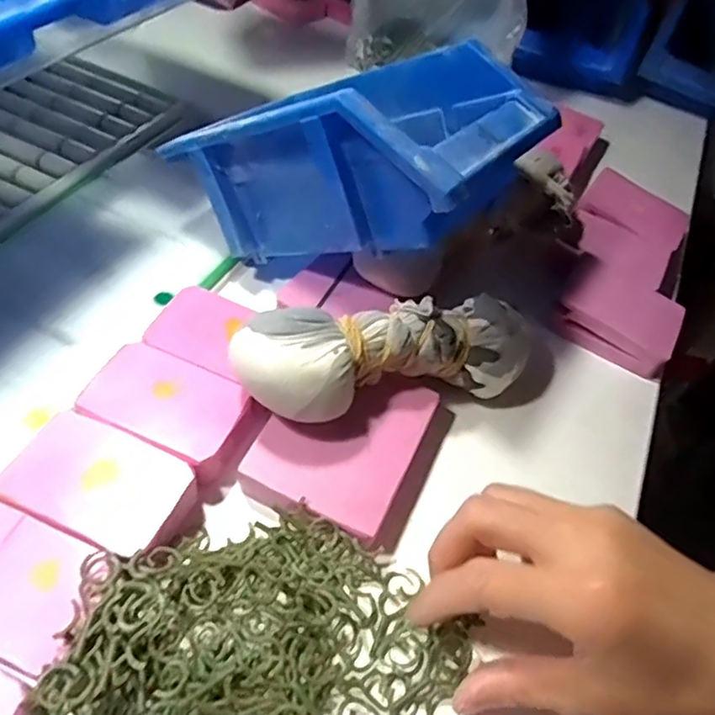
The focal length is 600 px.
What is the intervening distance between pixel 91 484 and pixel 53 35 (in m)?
0.237

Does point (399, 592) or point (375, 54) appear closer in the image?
point (399, 592)

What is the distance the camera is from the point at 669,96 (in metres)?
0.575

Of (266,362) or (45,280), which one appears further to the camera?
(45,280)

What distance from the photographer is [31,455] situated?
0.253m

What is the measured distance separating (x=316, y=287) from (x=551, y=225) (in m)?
0.164

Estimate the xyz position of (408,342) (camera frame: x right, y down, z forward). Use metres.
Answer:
(0.024, -0.007, 0.283)

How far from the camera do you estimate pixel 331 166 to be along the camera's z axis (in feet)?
0.889

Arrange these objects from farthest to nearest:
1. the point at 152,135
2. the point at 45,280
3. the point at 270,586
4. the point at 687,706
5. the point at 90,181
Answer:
the point at 152,135
the point at 90,181
the point at 45,280
the point at 270,586
the point at 687,706

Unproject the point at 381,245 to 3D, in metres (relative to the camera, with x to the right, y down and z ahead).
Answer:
(0.012, -0.055, 0.295)

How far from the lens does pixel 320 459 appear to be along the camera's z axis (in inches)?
10.87

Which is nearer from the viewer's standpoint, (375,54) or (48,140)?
(48,140)

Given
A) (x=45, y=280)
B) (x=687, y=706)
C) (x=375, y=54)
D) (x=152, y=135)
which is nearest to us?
(x=687, y=706)

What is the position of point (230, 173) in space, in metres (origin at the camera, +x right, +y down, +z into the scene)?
(-0.070, -0.101, 0.329)

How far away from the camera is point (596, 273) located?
1.244ft

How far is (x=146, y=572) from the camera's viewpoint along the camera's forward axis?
226 mm

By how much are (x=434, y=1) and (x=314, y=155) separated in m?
0.312

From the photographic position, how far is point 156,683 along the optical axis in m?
0.212

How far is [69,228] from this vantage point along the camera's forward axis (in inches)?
14.31

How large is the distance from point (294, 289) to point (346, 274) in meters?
0.032

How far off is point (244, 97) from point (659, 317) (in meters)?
0.366

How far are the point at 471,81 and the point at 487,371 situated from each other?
15.8cm

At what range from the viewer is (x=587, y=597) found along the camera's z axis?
7.53 inches
